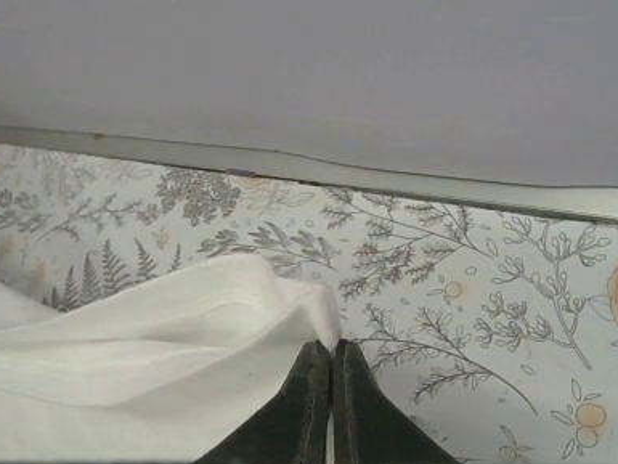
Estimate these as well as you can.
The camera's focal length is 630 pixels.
Between the spot at pixel column 458, row 416 and the spot at pixel column 317, row 447, the one more in the foreground is the spot at pixel column 317, row 447.
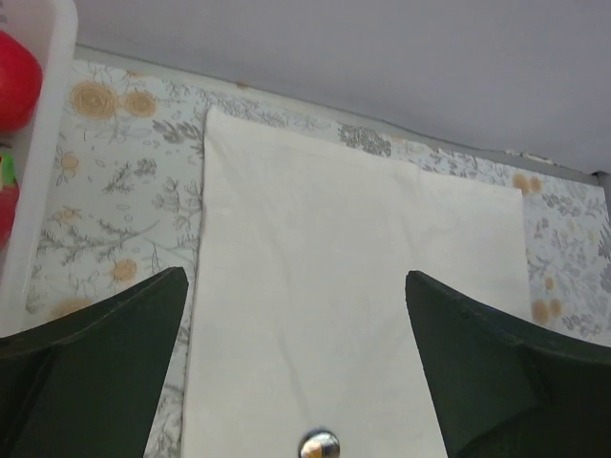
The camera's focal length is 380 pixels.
Between the spot at pixel column 570, row 420 and the spot at pixel column 425, row 246, the one more in the foreground is the spot at pixel column 570, row 420.
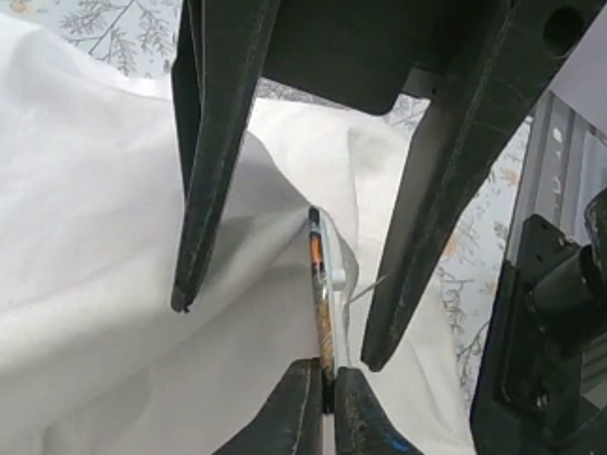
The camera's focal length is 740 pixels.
Between the spot at pixel column 470, row 74 and the spot at pixel column 521, row 316, the one more in the foreground is the spot at pixel column 470, row 74.
